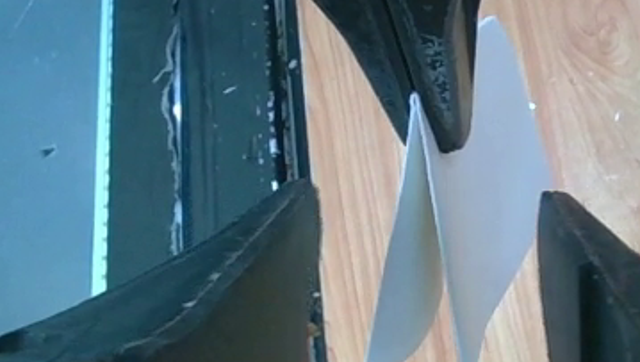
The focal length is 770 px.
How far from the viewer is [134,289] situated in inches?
3.93

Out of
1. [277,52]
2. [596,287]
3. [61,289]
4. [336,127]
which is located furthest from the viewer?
[61,289]

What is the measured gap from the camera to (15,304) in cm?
50.4

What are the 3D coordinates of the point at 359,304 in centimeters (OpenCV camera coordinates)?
(2.0, 5.8, 37.5)

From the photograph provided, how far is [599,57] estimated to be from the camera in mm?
334

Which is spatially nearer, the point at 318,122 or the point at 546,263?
the point at 546,263

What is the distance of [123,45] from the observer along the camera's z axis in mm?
510

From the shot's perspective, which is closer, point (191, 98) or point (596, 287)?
point (596, 287)

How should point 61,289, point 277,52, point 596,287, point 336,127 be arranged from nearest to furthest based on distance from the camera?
point 596,287, point 336,127, point 277,52, point 61,289

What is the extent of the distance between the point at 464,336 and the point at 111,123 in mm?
370

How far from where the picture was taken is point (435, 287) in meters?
0.172

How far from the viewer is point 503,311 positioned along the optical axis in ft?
1.093

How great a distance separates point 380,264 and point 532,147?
0.171 metres

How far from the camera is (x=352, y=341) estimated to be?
372 millimetres

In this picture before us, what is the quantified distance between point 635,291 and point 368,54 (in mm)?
63

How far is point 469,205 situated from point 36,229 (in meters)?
0.398

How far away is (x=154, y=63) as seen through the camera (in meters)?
0.490

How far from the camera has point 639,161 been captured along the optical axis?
0.313 meters

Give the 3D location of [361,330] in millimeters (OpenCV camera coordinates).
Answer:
(21, 70, 371)

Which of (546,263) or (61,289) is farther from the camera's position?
(61,289)

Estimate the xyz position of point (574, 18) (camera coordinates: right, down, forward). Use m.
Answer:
(0.121, -0.077, 0.345)

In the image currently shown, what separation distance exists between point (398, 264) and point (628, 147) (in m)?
0.202

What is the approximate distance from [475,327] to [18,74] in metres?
0.467
